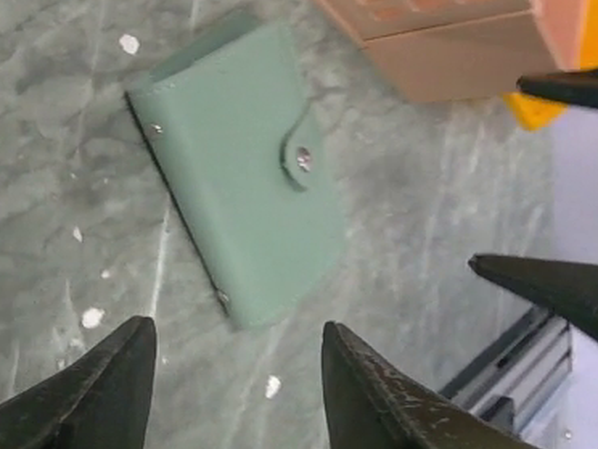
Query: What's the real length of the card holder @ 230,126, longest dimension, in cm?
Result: 11.2
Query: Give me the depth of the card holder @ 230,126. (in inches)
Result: 9.0
